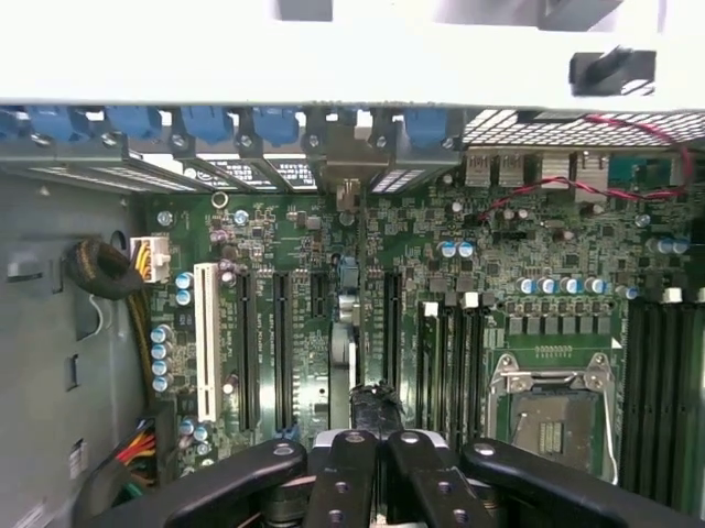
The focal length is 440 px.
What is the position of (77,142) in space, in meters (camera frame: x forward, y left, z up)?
(0.127, 0.081, 0.038)

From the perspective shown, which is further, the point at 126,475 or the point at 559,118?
the point at 126,475

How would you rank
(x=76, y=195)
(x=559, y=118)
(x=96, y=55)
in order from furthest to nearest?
1. (x=76, y=195)
2. (x=559, y=118)
3. (x=96, y=55)

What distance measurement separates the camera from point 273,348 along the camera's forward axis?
24.5 centimetres

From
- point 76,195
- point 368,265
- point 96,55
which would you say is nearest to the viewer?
point 96,55

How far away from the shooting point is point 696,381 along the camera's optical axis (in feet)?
0.838

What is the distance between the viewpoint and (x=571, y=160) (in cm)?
21.7

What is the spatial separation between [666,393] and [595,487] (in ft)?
0.725

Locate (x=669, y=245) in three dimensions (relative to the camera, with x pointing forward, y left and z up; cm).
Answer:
(24.3, -18.0, 1.3)

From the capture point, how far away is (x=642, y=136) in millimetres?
189

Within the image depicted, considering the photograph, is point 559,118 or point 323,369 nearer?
point 559,118

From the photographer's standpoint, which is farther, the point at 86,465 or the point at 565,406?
the point at 565,406

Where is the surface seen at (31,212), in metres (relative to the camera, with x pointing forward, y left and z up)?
(0.159, 0.119, 0.021)

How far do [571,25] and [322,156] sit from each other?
20.0 cm

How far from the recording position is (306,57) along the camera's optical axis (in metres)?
0.089

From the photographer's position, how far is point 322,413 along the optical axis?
24.9 centimetres

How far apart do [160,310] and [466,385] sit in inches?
7.04

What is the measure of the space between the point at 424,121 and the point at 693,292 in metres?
0.213

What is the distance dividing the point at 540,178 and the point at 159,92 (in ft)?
0.616

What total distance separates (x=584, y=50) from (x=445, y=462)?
9.5 cm

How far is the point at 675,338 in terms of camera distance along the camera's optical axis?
9.86 inches

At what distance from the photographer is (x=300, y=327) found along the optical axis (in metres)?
0.245

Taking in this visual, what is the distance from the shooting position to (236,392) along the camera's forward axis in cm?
24.6
